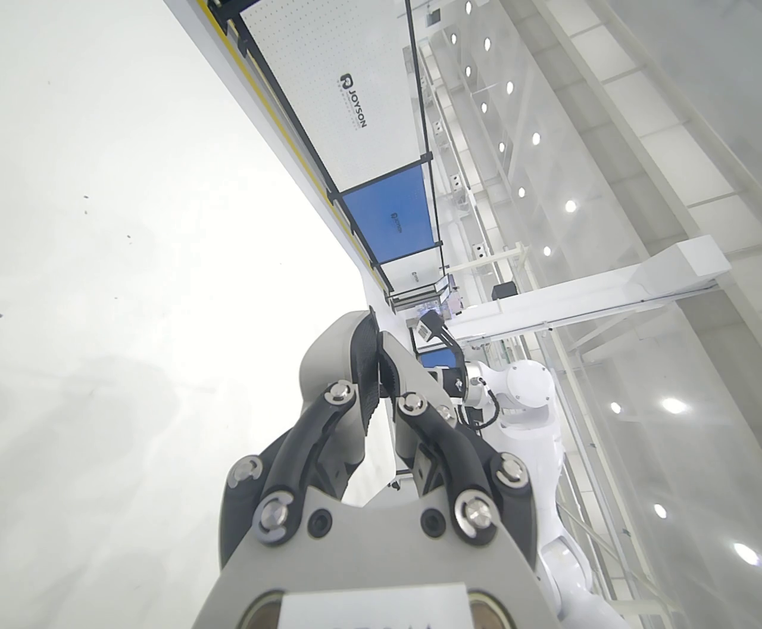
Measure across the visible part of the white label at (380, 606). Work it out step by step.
Real span: about 3.3 cm
Edge pixels: (281, 606), (468, 606)
Apparent span = 468 - 281 = 187 px
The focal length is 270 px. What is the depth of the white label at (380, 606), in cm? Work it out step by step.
Depth = focal length * real span / apparent span = 270 * 3.3 / 187 = 4.8 cm
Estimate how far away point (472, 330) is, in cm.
370.4
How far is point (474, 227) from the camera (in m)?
4.713
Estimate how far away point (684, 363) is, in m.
2.643
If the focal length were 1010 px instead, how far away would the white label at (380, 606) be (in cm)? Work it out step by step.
Depth = focal length * real span / apparent span = 1010 * 3.3 / 187 = 17.8 cm
